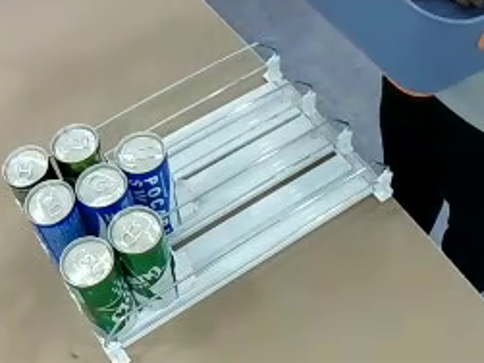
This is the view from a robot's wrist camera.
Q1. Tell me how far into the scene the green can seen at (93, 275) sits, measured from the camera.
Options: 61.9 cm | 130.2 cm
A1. 61.9 cm

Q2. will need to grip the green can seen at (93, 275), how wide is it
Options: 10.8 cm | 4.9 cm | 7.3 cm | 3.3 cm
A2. 4.9 cm

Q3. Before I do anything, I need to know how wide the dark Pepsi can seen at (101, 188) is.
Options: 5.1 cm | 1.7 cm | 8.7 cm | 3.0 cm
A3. 5.1 cm

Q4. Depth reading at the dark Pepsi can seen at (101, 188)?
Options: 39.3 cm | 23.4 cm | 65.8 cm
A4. 65.8 cm

